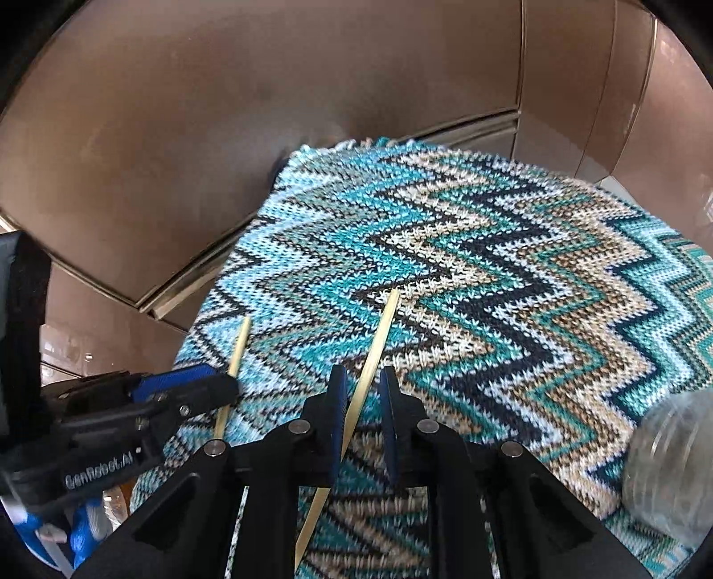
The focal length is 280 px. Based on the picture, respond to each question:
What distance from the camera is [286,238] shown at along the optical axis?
183 millimetres

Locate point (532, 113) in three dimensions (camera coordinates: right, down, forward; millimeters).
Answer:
(249, -278, 272)

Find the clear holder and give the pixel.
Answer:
(669, 454)

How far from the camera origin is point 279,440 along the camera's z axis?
7.4 centimetres

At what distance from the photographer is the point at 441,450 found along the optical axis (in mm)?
67

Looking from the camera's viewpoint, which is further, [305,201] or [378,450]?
[305,201]

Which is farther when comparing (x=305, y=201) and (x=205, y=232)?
(x=205, y=232)

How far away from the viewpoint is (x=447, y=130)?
0.264 m

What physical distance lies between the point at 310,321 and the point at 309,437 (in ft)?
0.286

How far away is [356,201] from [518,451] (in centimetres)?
17.3

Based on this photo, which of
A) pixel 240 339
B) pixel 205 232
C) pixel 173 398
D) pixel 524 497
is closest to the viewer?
pixel 524 497

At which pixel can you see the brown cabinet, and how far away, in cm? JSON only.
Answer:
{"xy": [223, 112], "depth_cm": 15.5}

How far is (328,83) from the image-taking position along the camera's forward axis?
173mm

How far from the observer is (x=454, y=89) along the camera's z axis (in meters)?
0.215

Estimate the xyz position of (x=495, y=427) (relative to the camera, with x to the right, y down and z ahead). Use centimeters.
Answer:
(6.4, 6.0, 11.2)

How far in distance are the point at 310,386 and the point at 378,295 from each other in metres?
0.062

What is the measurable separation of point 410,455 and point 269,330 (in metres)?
0.120

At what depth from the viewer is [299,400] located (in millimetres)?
141

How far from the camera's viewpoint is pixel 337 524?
0.360 ft
